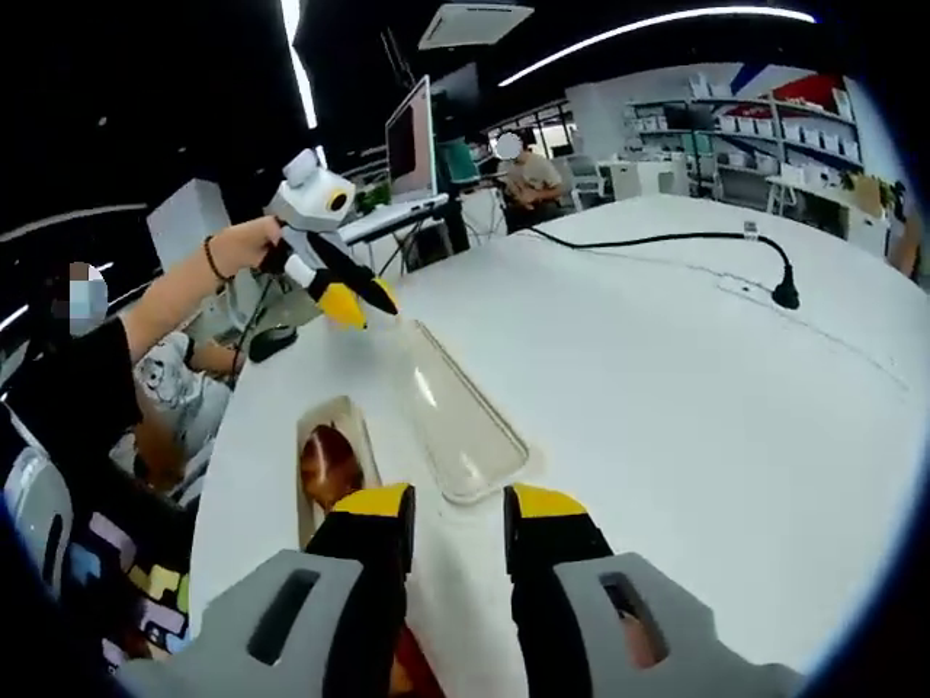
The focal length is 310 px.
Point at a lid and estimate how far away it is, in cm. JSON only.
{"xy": [458, 419], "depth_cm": 20.9}
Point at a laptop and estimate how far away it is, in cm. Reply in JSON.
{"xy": [411, 138], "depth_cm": 51.4}
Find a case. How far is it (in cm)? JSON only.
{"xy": [305, 508], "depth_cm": 15.2}
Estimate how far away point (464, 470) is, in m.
0.17
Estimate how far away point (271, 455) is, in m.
0.23
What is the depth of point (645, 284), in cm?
29.1
